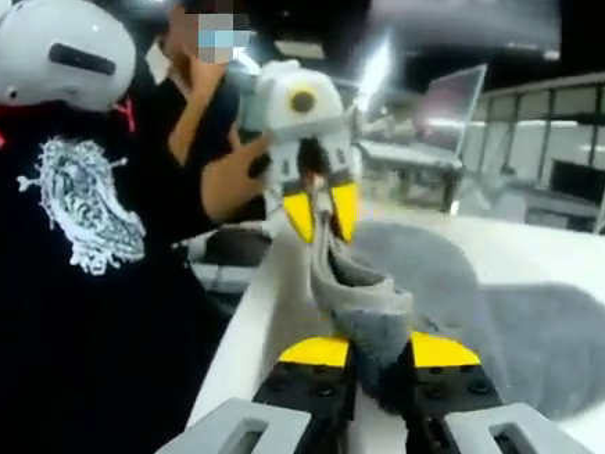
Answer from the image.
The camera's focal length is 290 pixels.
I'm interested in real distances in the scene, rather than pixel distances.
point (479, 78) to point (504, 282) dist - 0.47 metres
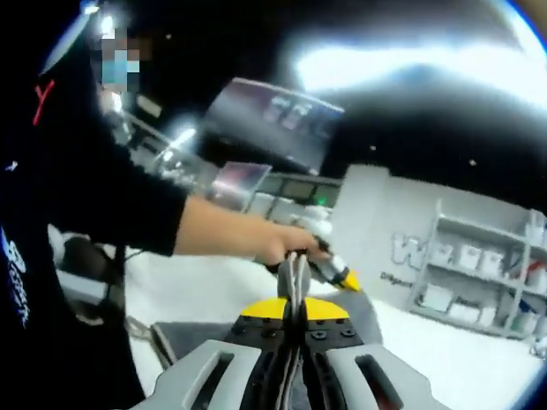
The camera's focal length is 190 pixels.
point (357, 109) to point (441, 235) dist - 2.15 metres
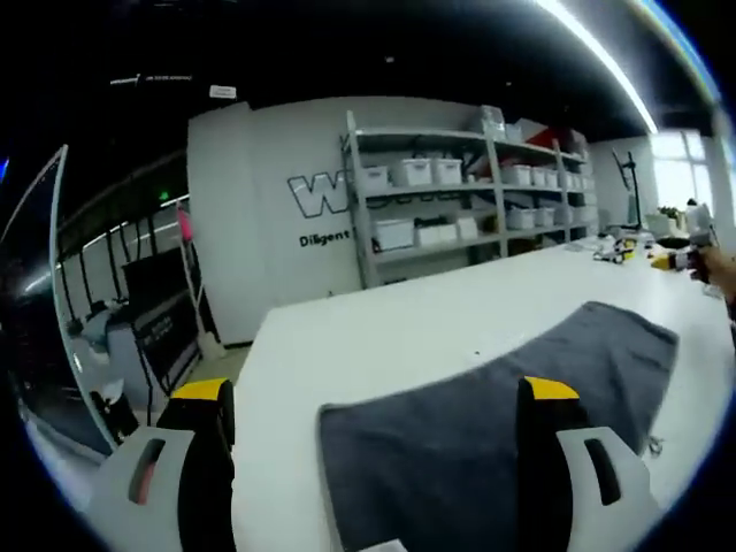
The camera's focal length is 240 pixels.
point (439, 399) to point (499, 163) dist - 3.54 metres
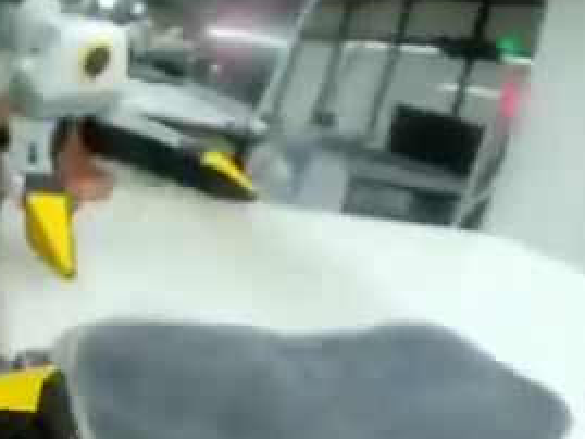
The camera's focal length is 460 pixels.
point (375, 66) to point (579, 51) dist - 2.63 metres
